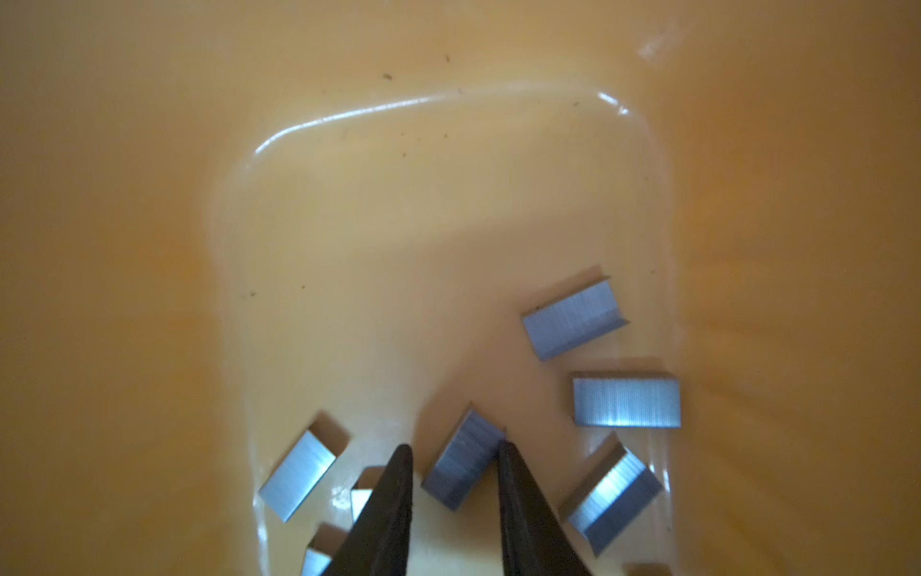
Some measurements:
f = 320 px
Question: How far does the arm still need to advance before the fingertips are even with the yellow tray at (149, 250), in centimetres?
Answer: Approx. 2.0 cm.

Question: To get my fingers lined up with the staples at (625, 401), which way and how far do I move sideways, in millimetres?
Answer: Maybe 47 mm right.

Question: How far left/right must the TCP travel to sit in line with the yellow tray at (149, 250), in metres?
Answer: 0.081 m left or so.

